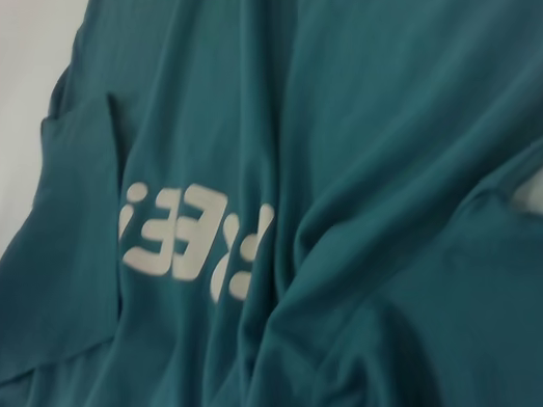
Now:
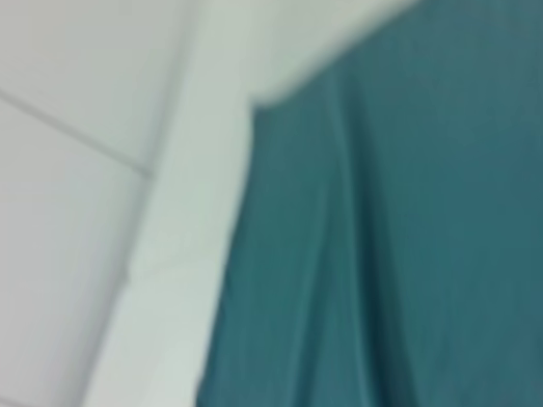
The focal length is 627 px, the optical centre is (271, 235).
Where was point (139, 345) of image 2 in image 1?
[39, 41]
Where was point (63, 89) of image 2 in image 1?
out of view
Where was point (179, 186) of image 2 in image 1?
out of view
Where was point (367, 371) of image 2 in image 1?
[260, 31]
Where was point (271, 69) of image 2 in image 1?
out of view
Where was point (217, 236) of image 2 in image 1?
out of view
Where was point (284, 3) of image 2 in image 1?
out of view
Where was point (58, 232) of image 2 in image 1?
out of view
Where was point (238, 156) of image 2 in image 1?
out of view
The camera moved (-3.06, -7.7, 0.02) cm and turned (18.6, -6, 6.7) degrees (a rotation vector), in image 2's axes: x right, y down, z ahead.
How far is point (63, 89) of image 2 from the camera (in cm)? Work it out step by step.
In image 1: out of view, so can't triangulate
Depth ≈ 85.3 cm
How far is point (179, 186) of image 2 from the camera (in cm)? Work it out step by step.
In image 1: out of view, so can't triangulate
Depth ≈ 79.6 cm
